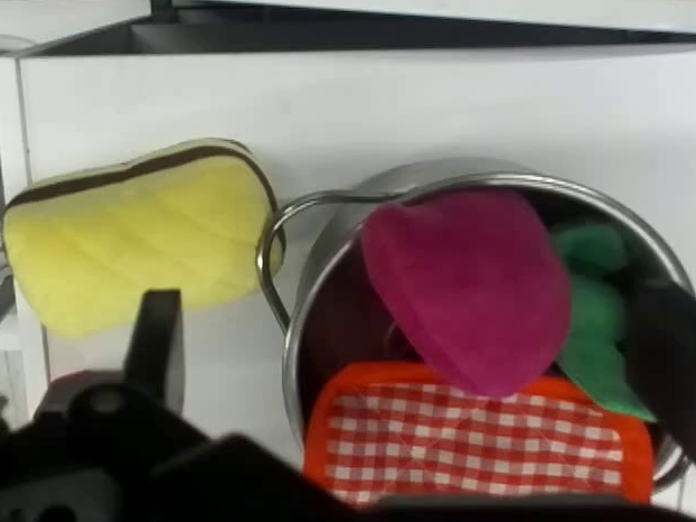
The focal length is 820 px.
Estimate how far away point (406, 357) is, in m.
0.26
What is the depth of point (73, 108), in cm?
28.3
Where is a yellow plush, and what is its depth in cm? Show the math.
Location: (115, 232)
Endpoints: (13, 273), (275, 204)
Size in the image = √((275 − 13)² + (273 − 204)²) = 271 px
Real size ≈ 8.2 cm
Depth = focal length × real size ÷ size in the image = 820 × 8.2 ÷ 271 = 24.8 cm
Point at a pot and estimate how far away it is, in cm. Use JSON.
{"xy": [568, 201], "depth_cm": 24.2}
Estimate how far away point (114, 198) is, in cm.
24.8
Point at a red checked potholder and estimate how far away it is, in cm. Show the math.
Location: (410, 436)
Endpoints: (307, 433), (648, 433)
Size in the image = 648 − 307 = 341 px
Real size ≈ 10.0 cm
Depth = focal length × real size ÷ size in the image = 820 × 10.0 ÷ 341 = 24.0 cm
